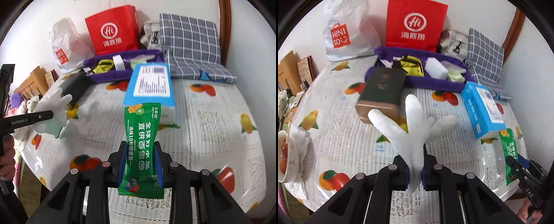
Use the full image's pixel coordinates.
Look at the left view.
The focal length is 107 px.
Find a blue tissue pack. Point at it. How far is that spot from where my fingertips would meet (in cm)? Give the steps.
Where the fingertips would meet: at (141, 146), depth ≈ 12.9 cm
Blue tissue pack: at (150, 86), depth ≈ 19.2 cm
Forward = object depth − fingertip depth = 19.2 − 12.9 = 6.3 cm
Right of the fingertips ≈ 1.8 cm
Down from the fingertips ≈ -9.4 cm
Total distance = √(forward² + right² + down²) = √(6.3² + 1.8² + (-9.4)²) = 11.5 cm
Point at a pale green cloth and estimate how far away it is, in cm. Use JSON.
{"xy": [53, 128], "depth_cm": 18.7}
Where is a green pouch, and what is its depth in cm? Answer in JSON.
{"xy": [142, 138], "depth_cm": 11.8}
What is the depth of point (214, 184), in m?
0.048
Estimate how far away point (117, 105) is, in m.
0.258
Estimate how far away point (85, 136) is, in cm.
21.0
